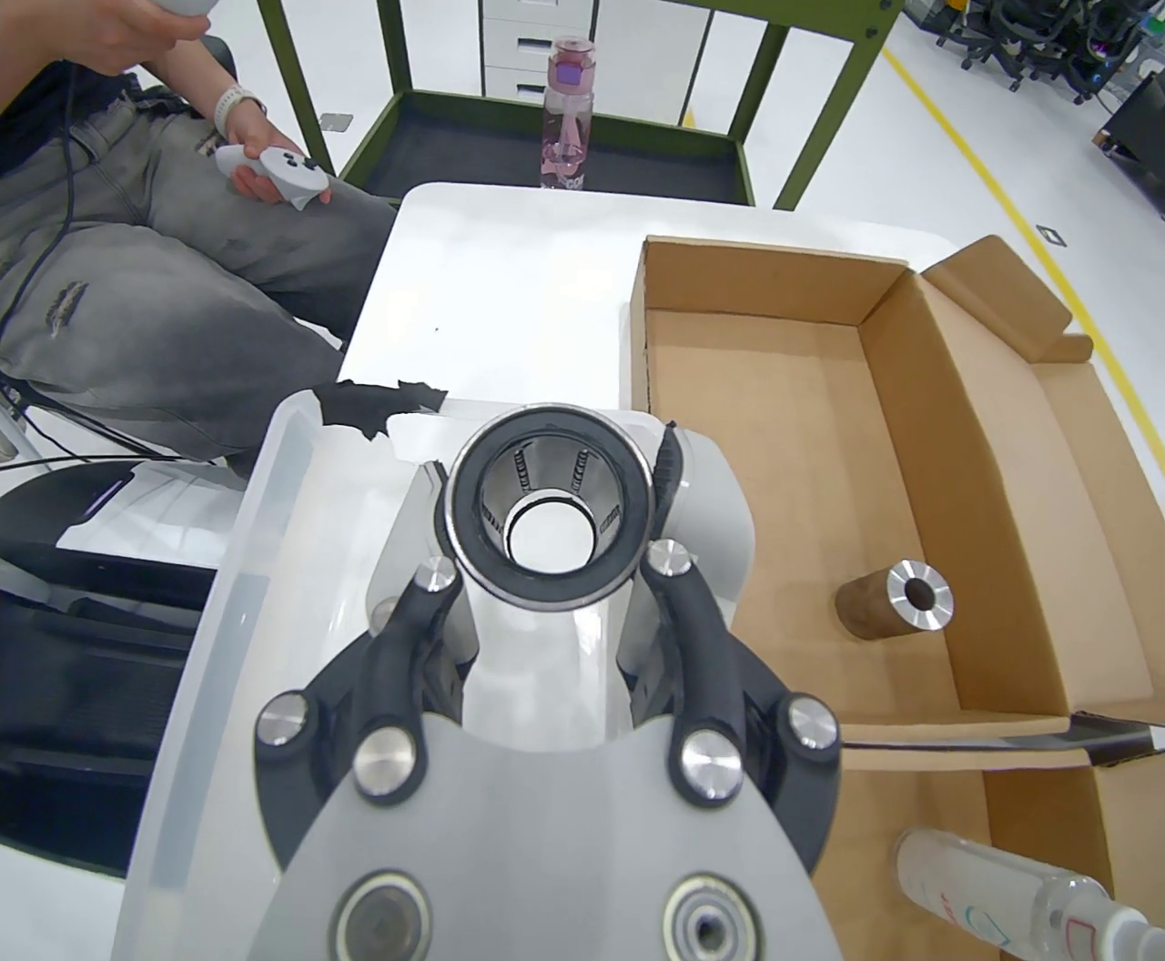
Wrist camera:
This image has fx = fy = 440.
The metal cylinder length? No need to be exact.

6 cm

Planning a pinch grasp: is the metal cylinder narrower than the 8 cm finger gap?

yes

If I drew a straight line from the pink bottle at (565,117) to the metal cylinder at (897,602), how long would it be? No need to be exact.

74 cm

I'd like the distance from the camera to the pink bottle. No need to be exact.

63 cm

